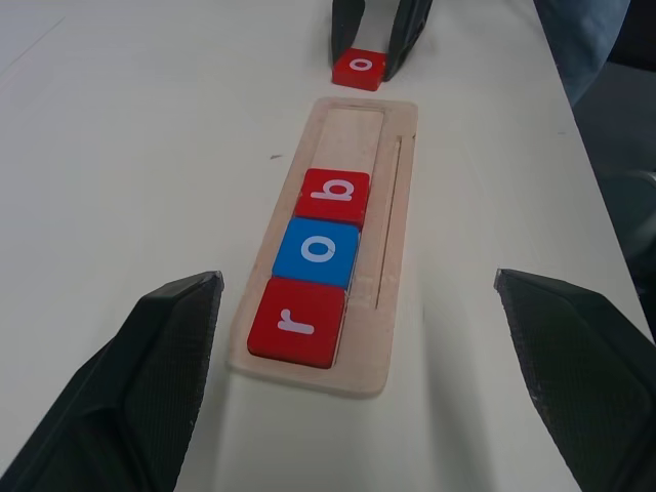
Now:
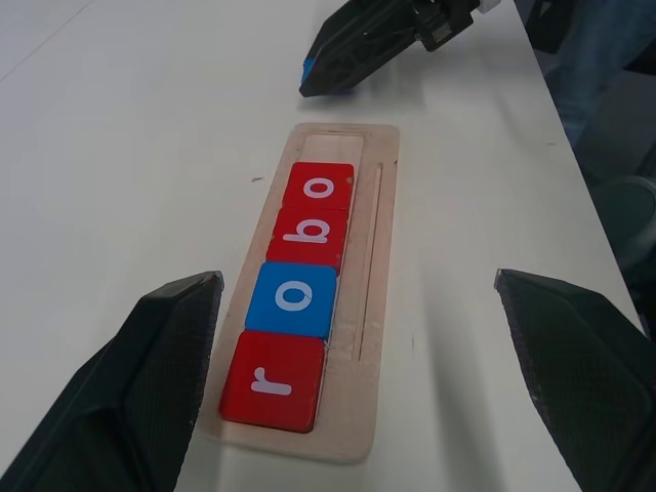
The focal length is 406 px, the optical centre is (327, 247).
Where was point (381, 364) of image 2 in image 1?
[395, 315]
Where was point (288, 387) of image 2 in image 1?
[311, 328]
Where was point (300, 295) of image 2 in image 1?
[324, 249]
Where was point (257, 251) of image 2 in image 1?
[283, 210]
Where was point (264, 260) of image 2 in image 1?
[292, 216]
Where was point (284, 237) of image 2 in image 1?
[311, 194]
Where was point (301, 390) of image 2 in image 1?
[323, 330]
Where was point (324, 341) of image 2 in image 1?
[344, 291]
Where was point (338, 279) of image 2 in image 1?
[359, 236]
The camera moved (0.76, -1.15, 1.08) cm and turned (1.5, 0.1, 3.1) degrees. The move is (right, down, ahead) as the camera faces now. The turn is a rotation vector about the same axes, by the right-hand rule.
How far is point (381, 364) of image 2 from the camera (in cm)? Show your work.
Match in image 1: (395, 315)
Lens distortion: small
Corrected for the turn = (395, 315) rotated by (-1.5, -0.1, -3.1) degrees = (398, 322)
Disparity in y = 322 - 364 = -42 px
Pixels from centre = 322 - 247 = 75 px
Depth = (focal length * move down - pixels from centre * move ahead) / disparity = (406 * (-1.15) - 75 * 1.08) / (-42) = (-466.9 - 81) / (-42) = -547.9 / (-42) = 13.0 cm
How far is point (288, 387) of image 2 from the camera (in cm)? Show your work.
Match in image 1: (311, 328)
Lens distortion: small
Corrected for the turn = (311, 328) rotated by (-1.5, -0.1, -3.1) degrees = (315, 340)
Disparity in y = 340 - 387 = -47 px
Pixels from centre = 340 - 247 = 93 px
Depth = (focal length * move down - pixels from centre * move ahead) / disparity = (406 * (-1.15) - 93 * 1.08) / (-47) = (-466.9 - 100.44) / (-47) = -567.34 / (-47) = 12.1 cm
